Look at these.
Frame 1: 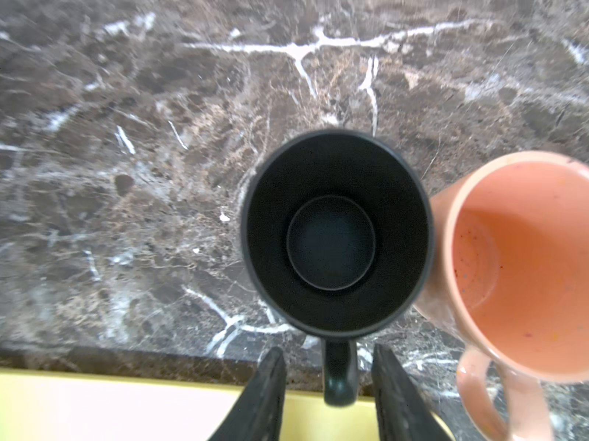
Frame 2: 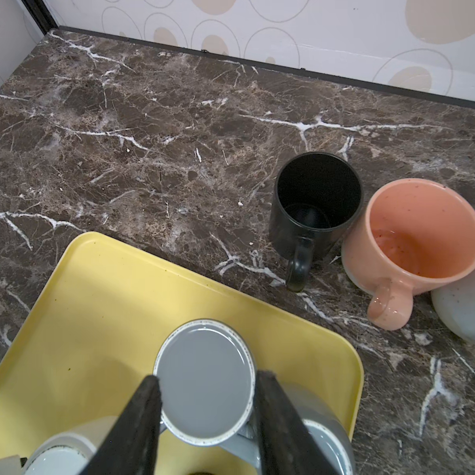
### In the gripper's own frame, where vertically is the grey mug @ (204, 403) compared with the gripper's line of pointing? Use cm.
Shift 9.4 centimetres down to line up.

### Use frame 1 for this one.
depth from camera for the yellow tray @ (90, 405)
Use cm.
17.1 centimetres, roughly.

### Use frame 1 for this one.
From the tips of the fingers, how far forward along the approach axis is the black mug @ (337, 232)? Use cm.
That'd be 10.3 centimetres.

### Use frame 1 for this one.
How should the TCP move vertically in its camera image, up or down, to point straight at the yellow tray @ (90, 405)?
Looks like down.

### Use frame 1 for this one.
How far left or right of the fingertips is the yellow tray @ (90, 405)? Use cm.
Roughly 16.4 centimetres left for the yellow tray @ (90, 405).

